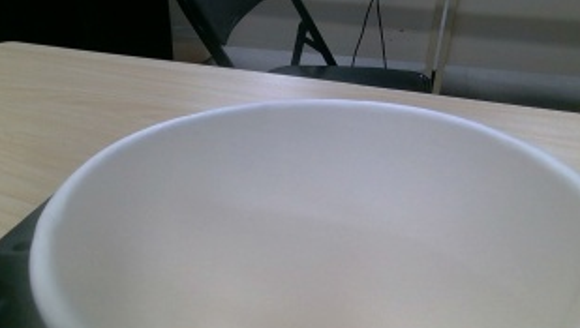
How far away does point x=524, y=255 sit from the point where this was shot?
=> around 8.3 centimeters
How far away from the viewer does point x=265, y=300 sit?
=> around 10.9 centimeters
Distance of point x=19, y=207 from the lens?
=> around 23.5 centimeters
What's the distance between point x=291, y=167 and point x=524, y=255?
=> around 5.9 centimeters
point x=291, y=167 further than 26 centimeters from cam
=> no
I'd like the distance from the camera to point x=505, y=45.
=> around 135.1 centimeters
